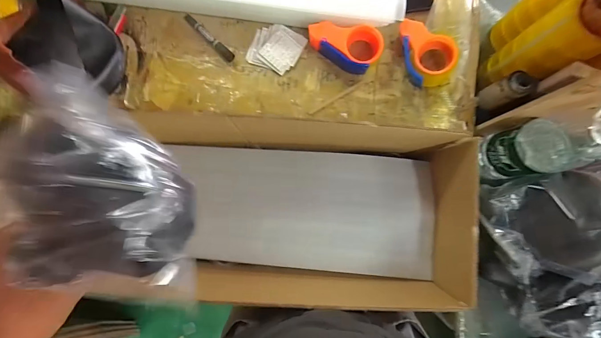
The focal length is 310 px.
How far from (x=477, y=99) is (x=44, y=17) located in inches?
35.08

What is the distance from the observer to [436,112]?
66.2cm

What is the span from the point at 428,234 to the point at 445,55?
374 mm

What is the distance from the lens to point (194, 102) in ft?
2.22

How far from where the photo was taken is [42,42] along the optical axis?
0.61 metres

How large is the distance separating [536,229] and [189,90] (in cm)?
75.3

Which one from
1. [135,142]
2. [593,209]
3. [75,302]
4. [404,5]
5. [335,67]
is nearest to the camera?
[135,142]

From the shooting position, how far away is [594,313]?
525mm

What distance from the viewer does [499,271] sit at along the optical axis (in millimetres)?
636

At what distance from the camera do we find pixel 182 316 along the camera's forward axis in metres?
1.35

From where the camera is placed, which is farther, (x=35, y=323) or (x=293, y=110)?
(x=293, y=110)

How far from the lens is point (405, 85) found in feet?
2.23

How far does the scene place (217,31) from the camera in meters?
0.69

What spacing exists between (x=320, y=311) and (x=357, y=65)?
485 mm

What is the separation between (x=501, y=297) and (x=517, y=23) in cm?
60.8

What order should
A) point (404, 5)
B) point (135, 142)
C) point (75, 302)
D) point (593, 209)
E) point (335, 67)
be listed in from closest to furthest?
1. point (135, 142)
2. point (75, 302)
3. point (593, 209)
4. point (404, 5)
5. point (335, 67)

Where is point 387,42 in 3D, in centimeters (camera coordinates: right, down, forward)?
(19.0, -27.6, 68.3)

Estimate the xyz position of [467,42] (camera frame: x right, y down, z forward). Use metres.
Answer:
(0.351, -0.266, 0.657)

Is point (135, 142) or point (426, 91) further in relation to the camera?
point (426, 91)

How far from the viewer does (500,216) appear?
1.967 ft

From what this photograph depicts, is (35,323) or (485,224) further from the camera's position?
(485,224)

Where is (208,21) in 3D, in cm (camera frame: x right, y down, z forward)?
(-20.2, -32.5, 68.8)

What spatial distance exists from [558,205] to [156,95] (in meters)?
0.81
